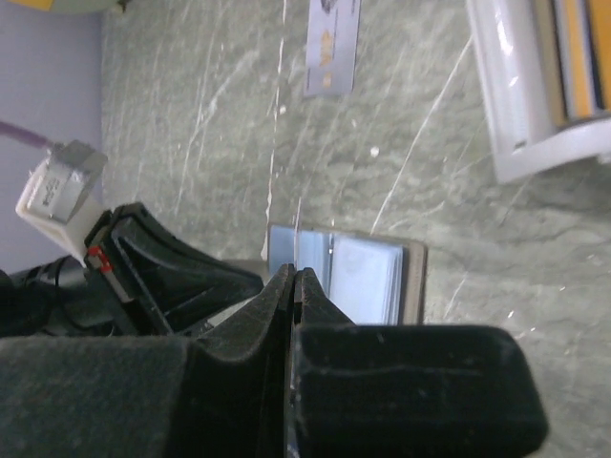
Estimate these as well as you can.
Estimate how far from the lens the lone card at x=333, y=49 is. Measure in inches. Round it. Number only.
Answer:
12
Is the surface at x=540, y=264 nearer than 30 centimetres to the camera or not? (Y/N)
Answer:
Y
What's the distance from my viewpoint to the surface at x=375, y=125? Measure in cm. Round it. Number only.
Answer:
28
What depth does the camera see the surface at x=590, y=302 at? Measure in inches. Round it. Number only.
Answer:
8
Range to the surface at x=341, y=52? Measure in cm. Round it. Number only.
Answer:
29
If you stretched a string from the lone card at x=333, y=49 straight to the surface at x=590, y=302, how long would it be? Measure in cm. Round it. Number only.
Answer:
25
